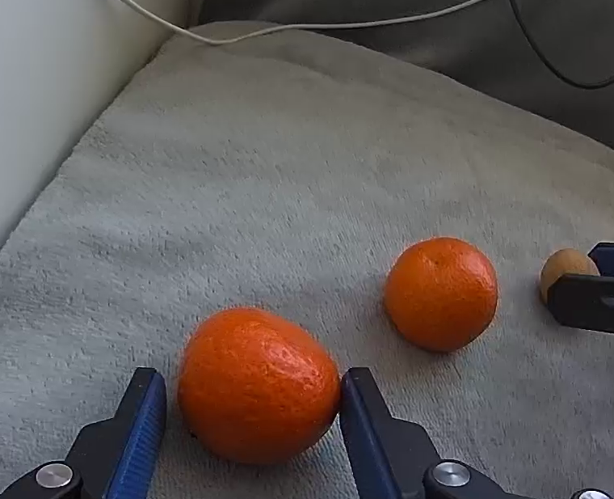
(1) Where along the depth axis is the point at <9, 200>, counting from the camera?
Solution: approximately 14.7 cm
(2) Okay, how far behind the point at <78, 313> does the point at <460, 65> sit?
Solution: approximately 17.6 cm
(3) which of the point at <389, 487> and the point at <38, 131> does the camera see from farther away
Solution: the point at <38, 131>
(4) Distance of the point at <313, 13> from the lens?
Solution: approximately 29.7 cm
(5) From this vantage point, how far off is the point at <607, 228>?
Solution: approximately 23.9 cm
